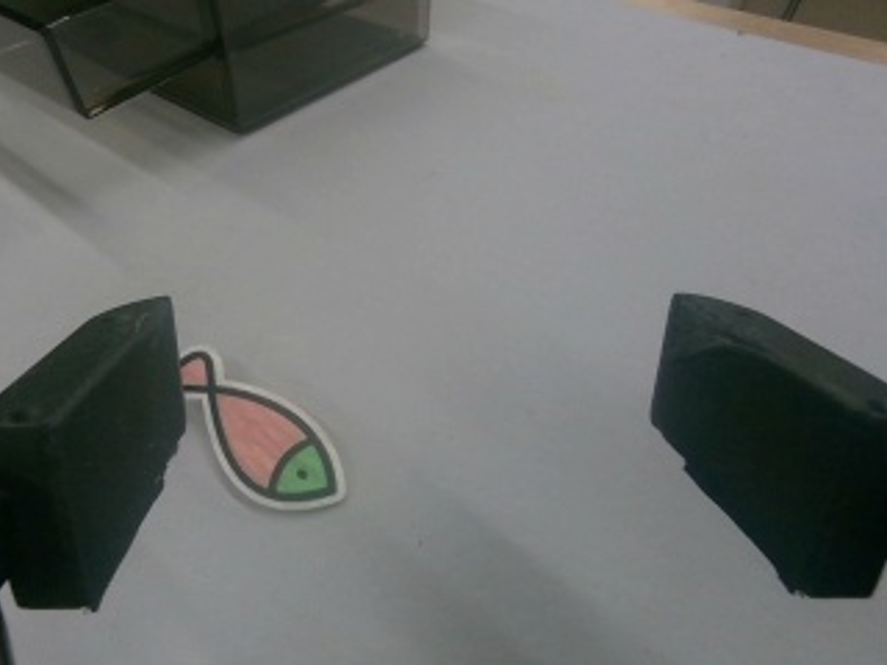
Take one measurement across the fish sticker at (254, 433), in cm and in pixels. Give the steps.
Actual size ≈ 2.3 cm
Edge pixels: (223, 465), (286, 402)
Size in pixels = √((286 − 223)² + (465 − 402)²) = 89 px
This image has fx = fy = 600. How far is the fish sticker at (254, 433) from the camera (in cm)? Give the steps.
Depth = focal length × actual size ÷ size in pixels = 600 × 2.3 ÷ 89 = 15.5 cm
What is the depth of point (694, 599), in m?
0.129
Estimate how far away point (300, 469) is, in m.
0.149
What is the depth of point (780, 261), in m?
0.206
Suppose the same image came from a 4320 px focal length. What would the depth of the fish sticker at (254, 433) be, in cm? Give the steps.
Depth = focal length × actual size ÷ size in pixels = 4320 × 2.3 ÷ 89 = 111.6 cm
